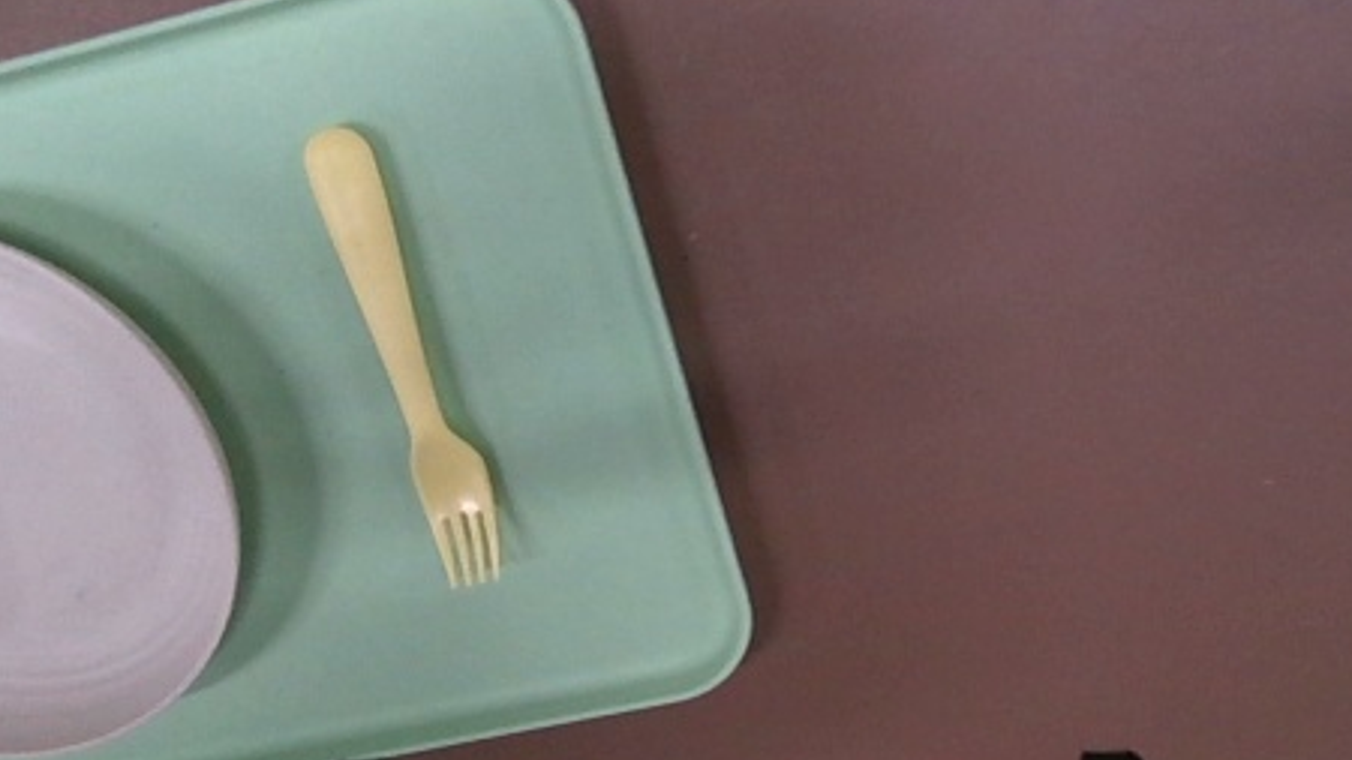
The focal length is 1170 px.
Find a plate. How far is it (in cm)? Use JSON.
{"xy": [49, 470], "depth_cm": 39.9}
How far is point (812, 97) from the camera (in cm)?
36.1
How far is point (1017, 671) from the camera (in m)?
0.43
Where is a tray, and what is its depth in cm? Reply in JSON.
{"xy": [130, 154], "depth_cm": 36.6}
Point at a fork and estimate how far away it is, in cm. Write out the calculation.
Pixel: (344, 175)
Edge pixels: (330, 131), (486, 579)
Span in pixels = sqrt((486 - 330)^2 + (579 - 131)^2) = 474 px
Physical span ≈ 16.1 cm
Depth = focal length * physical span / span in pixels = 1170 * 16.1 / 474 = 39.7 cm
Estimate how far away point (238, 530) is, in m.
0.40
